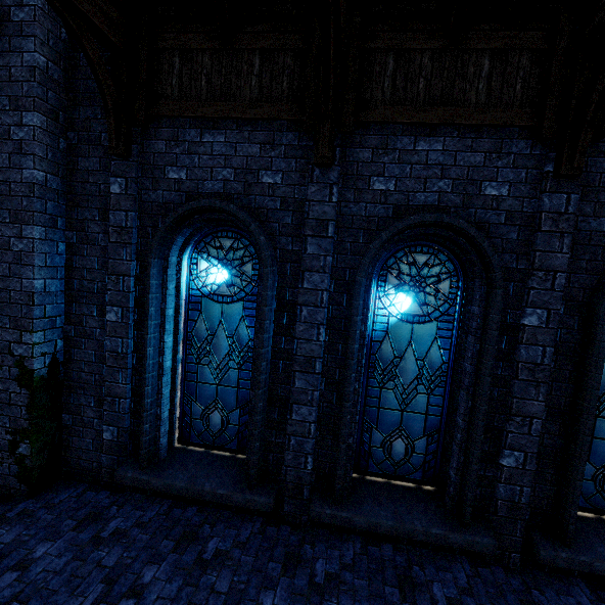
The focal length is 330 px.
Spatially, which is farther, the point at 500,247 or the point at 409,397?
the point at 409,397

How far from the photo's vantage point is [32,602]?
365 centimetres

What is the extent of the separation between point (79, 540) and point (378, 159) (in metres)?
6.53

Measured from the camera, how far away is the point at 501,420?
444 centimetres

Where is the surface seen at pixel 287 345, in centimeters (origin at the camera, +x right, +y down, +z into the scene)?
(-22, 63, 481)

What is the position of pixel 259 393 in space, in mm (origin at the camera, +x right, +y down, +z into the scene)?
(-613, 1292, 4648)

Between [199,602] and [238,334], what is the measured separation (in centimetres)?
330

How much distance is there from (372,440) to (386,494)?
2.46ft

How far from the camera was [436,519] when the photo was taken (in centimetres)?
449

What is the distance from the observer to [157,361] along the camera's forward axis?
508cm

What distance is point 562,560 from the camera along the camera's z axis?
13.5 ft

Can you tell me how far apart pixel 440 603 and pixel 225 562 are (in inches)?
107

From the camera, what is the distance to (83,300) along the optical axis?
17.3ft

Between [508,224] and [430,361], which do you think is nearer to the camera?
[508,224]

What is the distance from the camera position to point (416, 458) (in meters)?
5.06

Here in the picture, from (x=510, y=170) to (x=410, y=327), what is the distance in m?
2.44

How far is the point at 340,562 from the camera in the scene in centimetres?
443

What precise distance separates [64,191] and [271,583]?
625cm

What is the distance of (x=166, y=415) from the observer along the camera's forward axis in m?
5.27

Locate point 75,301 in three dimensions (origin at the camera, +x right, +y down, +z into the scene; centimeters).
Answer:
(-364, -1, 529)

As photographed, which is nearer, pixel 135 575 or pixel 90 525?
pixel 135 575
